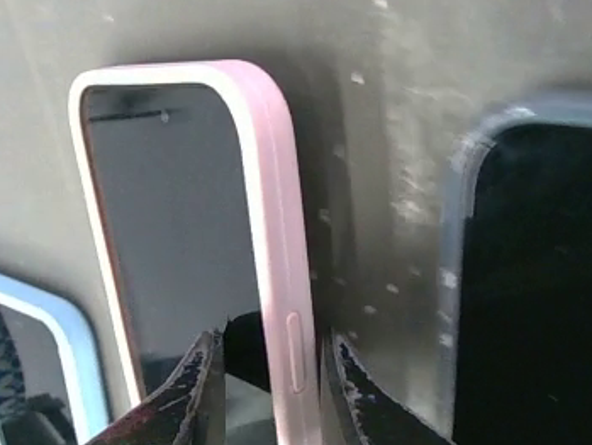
Question: Point to a pink phone case, then give the depth in millimetres.
Answer: (267, 180), 127 mm

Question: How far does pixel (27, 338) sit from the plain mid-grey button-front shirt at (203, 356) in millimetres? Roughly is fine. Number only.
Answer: No plain mid-grey button-front shirt visible.

Question: is the camera less than 300 mm away from pixel (75, 46)
Answer: Yes.

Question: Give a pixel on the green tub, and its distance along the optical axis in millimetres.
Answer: Not in frame.

